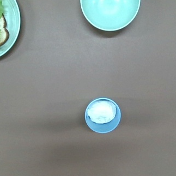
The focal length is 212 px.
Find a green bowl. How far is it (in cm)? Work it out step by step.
Location: (110, 0)
Edges: (80, 3), (140, 3)
Size in pixels = 140 - 80 = 60 px
Physical size: about 13.7 cm
Depth = focal length * physical size / size in pixels = 212 * 13.7 / 60 = 48.4 cm
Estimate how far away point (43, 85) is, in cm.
55.3
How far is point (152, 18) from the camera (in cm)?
53.0
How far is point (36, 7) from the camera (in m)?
0.520
